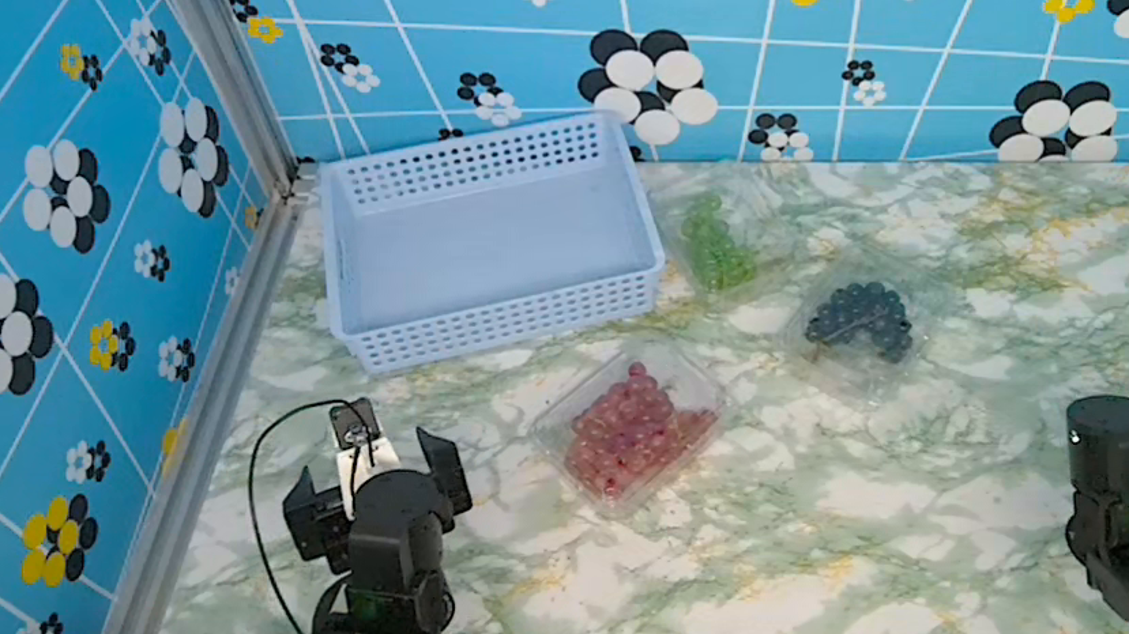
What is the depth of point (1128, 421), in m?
0.716
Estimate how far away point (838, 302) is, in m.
1.045
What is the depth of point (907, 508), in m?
0.952
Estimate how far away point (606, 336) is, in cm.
108.0
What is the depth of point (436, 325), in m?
1.001
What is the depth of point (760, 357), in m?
1.064
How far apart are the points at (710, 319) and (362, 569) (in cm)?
50.2
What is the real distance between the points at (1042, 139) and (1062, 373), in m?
0.333
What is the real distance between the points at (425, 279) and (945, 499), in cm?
59.1
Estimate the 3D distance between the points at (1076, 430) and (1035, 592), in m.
0.250
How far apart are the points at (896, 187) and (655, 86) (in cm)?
31.4
